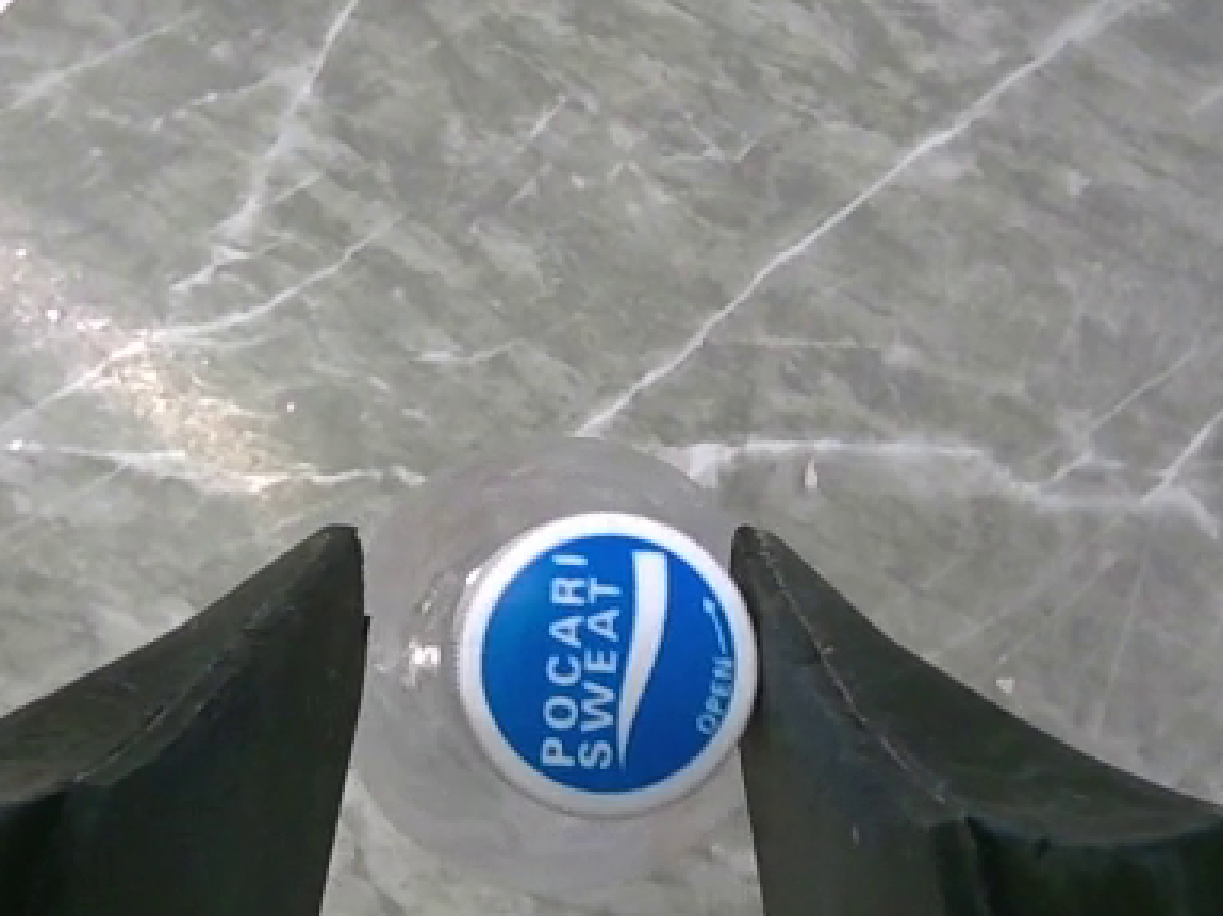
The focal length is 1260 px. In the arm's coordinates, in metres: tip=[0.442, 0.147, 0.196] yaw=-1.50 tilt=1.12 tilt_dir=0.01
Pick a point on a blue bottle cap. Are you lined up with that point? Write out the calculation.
Blue bottle cap: pixel (608, 665)
Spot straight below the gripper: (540, 560)
Error right in the image ≈ 0.004 m
Error up in the image ≈ -0.013 m
Image right, in the arm's axes = (cos(yaw), sin(yaw)) = (cos(-1.50), sin(-1.50)) = (0.071, -0.997)
Image up, in the arm's axes = (-sin(yaw), cos(yaw)) = (0.997, 0.071)
Move = error right · image right + error up · image up = 0.004 · (0.071, -0.997) + (-0.013) · (0.997, 0.071) = (-0.013, -0.005) m
Goal = tip + move = (0.442, 0.147) + (-0.013, -0.005) = (0.429, 0.142) m
Distance to move = √((-0.013)² + (-0.005)²) = 0.014 m
Lined up (within 0.02 m)? 0.014 < 0.02, so yes
